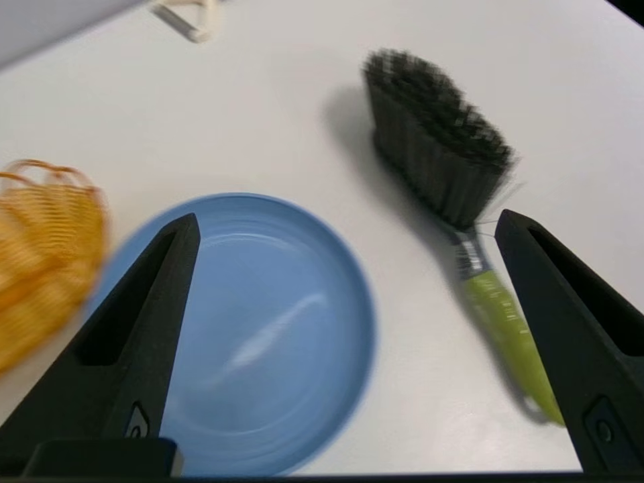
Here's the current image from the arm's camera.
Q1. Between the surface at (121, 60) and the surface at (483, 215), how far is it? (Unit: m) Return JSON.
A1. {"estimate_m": 0.370}

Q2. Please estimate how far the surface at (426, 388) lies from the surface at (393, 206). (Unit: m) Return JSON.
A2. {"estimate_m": 0.145}

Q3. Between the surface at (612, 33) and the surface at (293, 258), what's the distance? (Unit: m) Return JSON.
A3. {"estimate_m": 0.408}

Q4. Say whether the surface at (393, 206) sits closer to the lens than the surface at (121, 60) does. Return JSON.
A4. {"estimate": true}

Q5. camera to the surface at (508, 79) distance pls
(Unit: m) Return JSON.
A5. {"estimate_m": 0.418}

